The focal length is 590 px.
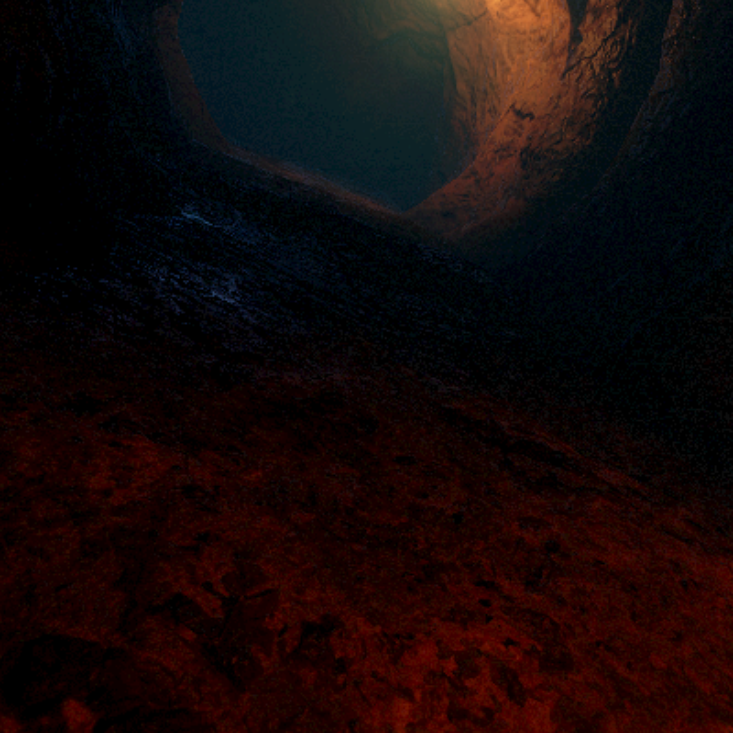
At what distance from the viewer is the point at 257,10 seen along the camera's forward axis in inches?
547

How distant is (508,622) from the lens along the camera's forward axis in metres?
1.31

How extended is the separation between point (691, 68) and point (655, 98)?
558 mm

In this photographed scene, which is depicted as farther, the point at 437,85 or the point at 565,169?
the point at 437,85

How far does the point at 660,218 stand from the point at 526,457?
465cm

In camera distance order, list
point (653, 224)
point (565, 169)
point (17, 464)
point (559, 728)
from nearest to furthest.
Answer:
point (559, 728), point (17, 464), point (653, 224), point (565, 169)

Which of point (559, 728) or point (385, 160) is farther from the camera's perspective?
point (385, 160)

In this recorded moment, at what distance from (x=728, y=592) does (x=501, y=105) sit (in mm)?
10937

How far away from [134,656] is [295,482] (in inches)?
26.1

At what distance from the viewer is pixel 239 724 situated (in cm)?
92

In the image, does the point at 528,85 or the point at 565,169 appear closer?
the point at 565,169

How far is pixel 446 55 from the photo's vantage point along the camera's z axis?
43.9ft

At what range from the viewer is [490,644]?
48.2 inches

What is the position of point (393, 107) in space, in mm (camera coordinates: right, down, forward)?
(769, -6321, 14861)

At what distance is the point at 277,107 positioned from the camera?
1467cm

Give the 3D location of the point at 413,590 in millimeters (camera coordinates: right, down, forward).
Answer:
(112, 517, 1313)

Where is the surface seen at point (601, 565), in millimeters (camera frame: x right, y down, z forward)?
(696, 588, 1613)

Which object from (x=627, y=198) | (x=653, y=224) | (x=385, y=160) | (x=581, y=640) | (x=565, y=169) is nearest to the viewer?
(x=581, y=640)

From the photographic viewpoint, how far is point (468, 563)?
1.47 metres

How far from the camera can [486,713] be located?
1.04 meters

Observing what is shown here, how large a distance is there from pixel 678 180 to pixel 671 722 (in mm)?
5692

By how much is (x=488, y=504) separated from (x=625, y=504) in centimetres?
67

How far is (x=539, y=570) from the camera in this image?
5.04 ft
